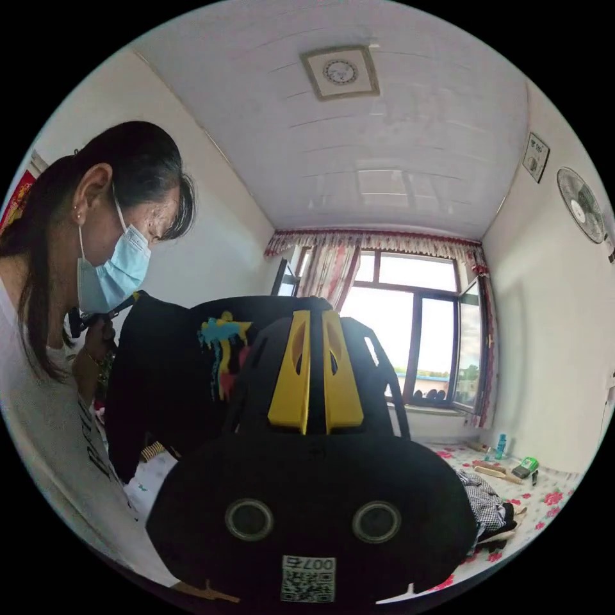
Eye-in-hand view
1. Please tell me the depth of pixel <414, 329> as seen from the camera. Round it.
2.2 m
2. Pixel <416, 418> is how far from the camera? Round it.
1.8 m
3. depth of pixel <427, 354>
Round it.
2.1 m
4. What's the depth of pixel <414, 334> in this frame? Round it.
2.2 m
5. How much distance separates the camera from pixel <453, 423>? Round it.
1.5 m
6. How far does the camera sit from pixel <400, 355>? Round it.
2.2 m
